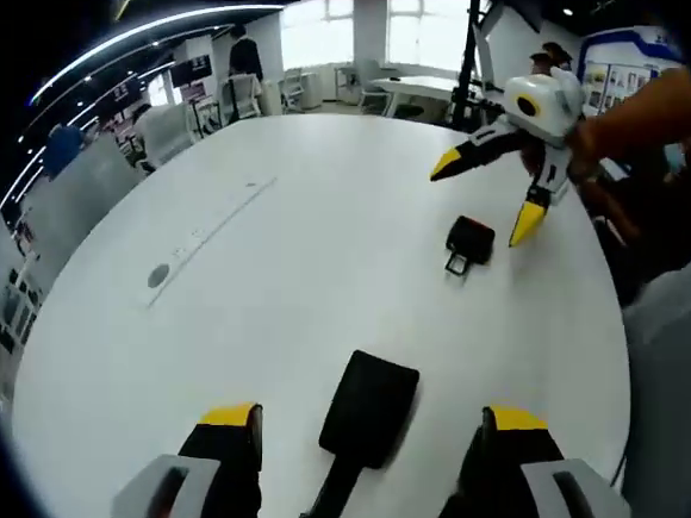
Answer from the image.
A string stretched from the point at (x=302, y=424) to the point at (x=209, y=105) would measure 330 centimeters.
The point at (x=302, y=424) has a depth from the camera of 16 centimeters.
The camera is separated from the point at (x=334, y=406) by 14 centimeters.
